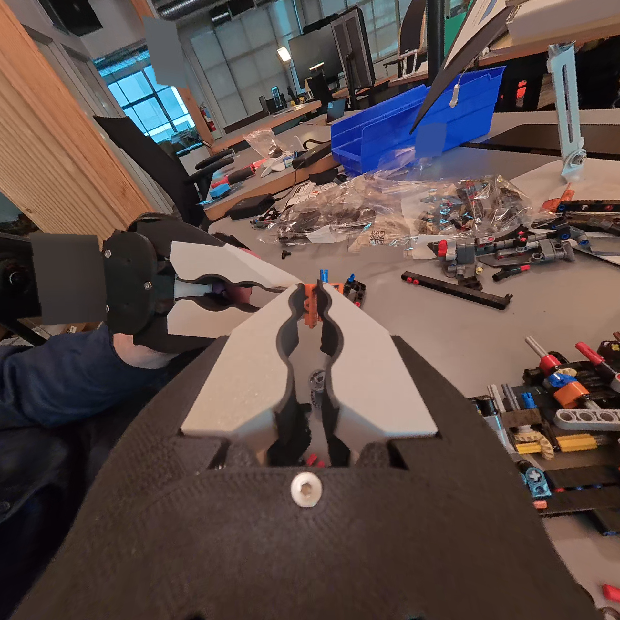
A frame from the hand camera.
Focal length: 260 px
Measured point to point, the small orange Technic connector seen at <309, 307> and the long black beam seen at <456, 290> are 17.6 cm apart.
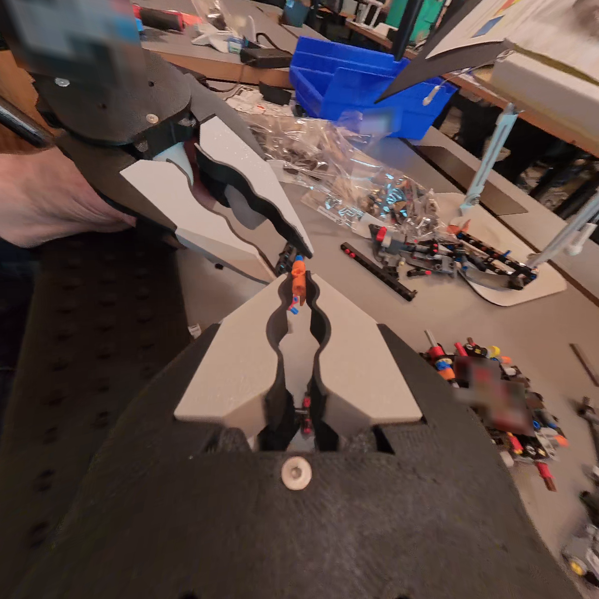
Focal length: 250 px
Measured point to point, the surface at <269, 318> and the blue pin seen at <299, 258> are 5.9 cm apart.
